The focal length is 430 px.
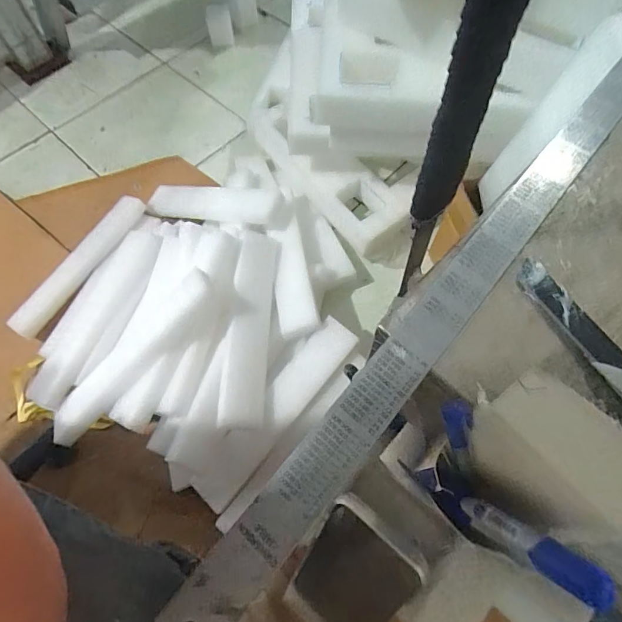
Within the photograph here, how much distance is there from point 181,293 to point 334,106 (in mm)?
417

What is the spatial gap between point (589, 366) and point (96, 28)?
1.741 meters

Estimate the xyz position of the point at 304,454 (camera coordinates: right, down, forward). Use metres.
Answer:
(-0.004, 0.070, 0.221)

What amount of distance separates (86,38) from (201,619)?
176.8cm

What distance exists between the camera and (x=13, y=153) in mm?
1142

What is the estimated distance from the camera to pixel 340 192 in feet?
3.300

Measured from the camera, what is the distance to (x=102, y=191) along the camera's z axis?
42.44 inches

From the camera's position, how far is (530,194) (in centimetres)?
27.6

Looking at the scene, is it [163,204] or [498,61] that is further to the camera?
[163,204]

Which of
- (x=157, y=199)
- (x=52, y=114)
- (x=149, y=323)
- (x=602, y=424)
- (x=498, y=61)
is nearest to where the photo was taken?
(x=498, y=61)

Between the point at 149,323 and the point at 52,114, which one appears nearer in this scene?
the point at 149,323

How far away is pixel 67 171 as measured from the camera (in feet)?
3.665

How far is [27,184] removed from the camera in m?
1.104

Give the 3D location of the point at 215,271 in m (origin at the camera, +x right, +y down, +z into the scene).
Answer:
(-0.172, -0.074, 0.763)

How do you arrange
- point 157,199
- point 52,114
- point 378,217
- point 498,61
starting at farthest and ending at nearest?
point 52,114
point 157,199
point 378,217
point 498,61

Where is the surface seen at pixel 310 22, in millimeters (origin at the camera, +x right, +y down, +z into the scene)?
(-2, -667, 921)

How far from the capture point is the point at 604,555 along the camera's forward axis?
0.832 ft

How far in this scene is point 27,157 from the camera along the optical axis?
1138 mm

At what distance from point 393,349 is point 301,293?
607 millimetres

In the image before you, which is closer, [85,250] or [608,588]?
[608,588]

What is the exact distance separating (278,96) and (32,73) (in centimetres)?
84.5

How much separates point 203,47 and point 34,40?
508 mm

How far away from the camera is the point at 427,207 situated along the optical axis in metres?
0.213
